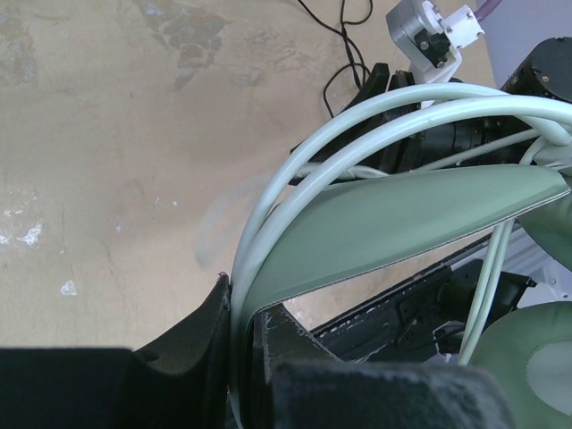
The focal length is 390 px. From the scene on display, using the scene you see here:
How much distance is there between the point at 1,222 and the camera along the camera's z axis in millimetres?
389

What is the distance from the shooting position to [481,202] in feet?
0.39

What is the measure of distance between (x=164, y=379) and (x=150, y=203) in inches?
17.28

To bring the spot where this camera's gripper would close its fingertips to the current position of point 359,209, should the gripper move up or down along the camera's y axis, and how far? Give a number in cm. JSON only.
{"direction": "up", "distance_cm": 2.8}

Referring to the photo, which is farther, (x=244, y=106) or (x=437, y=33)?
(x=244, y=106)

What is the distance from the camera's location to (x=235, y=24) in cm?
50.3

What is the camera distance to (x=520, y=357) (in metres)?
0.18

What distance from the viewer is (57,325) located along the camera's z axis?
1.346ft

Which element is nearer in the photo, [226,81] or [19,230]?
[19,230]

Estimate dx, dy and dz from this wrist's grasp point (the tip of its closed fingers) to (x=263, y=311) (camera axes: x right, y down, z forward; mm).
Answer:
(7, 1, -41)

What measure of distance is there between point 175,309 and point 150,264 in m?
0.07

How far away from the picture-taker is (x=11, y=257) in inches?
15.43

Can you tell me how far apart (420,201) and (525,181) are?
34 mm

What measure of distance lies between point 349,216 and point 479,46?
74.1 cm

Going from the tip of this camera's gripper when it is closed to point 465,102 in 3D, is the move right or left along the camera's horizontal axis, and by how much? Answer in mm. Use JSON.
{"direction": "right", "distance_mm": 64}

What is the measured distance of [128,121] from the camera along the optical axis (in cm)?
44.5

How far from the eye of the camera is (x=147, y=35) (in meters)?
0.45

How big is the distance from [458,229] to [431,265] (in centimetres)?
57.5

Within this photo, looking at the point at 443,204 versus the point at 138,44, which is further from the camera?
the point at 138,44

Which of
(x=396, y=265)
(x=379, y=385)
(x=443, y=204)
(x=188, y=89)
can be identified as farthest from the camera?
(x=396, y=265)

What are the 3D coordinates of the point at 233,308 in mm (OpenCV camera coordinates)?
(-15, 27, 110)

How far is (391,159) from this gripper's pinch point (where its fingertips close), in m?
0.21

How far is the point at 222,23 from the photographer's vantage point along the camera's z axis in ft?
1.63

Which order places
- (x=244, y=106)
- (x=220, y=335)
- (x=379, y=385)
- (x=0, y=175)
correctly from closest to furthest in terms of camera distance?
(x=379, y=385) < (x=220, y=335) < (x=0, y=175) < (x=244, y=106)

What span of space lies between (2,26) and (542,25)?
78.7 centimetres

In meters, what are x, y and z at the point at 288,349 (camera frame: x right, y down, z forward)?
(0.000, 0.029, 0.081)

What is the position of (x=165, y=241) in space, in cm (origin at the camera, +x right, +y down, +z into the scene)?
(-14.7, 3.3, 46.2)
